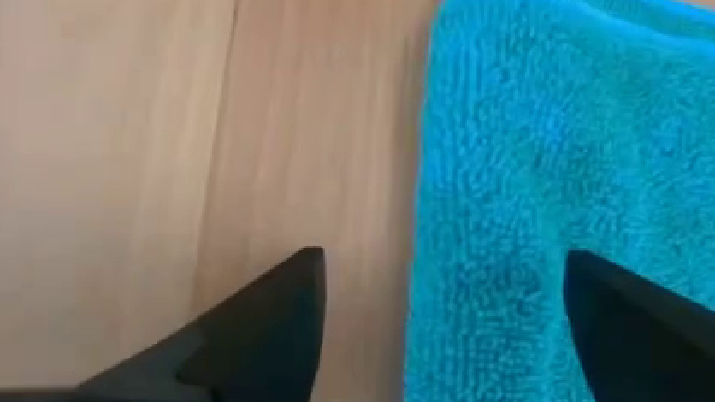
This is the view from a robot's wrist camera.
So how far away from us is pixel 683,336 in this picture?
6.8 centimetres
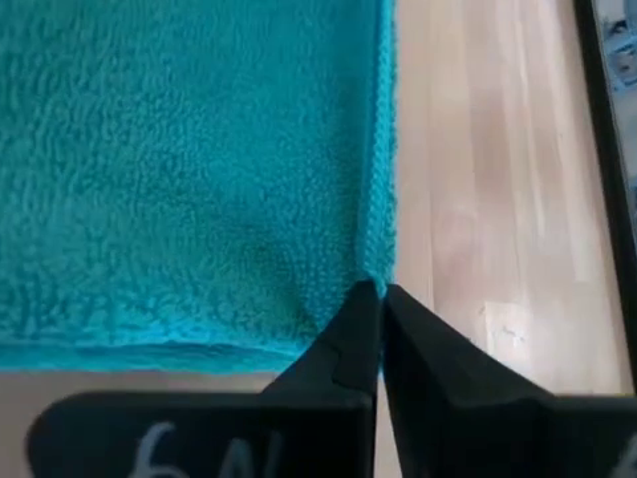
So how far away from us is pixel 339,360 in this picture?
6.6 centimetres
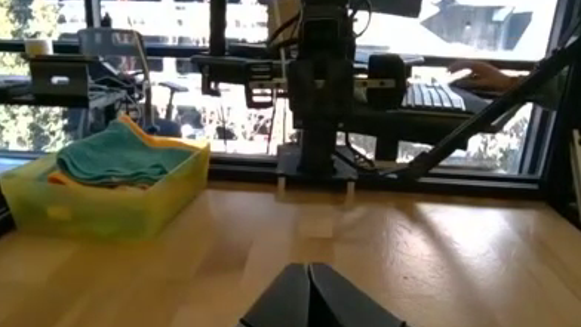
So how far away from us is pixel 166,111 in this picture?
277.3 centimetres
